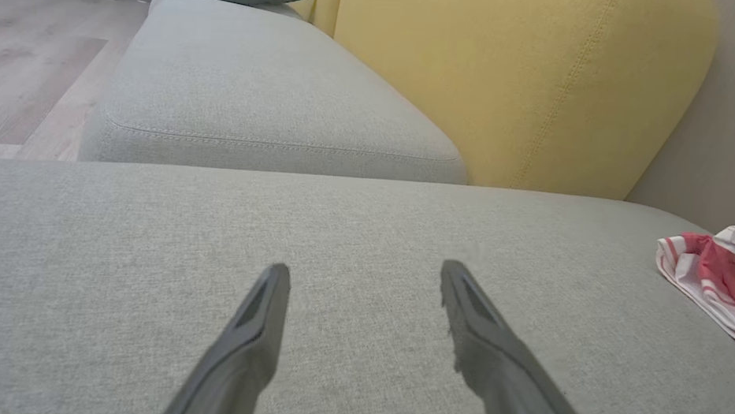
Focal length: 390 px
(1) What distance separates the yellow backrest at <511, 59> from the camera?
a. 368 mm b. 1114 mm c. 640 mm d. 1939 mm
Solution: c.
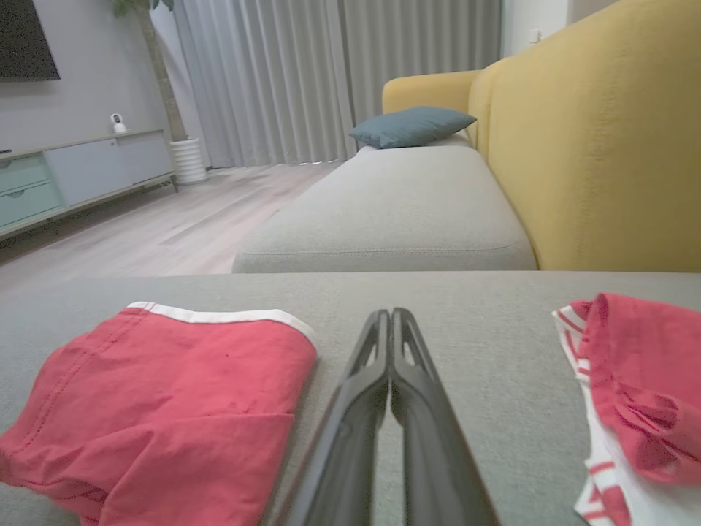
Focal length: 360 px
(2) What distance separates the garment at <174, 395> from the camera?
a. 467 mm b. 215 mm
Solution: b.
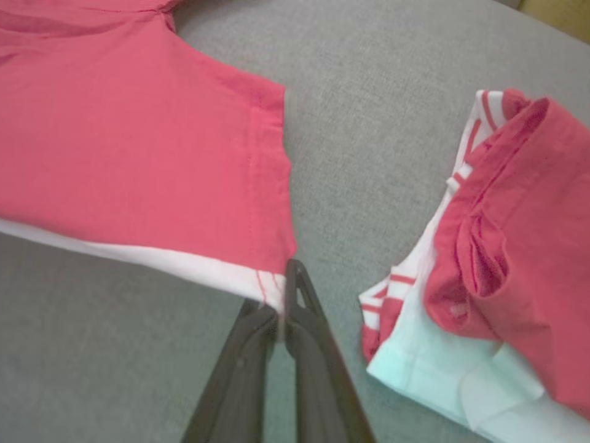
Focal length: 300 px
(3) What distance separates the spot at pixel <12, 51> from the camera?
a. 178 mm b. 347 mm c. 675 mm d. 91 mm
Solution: a.
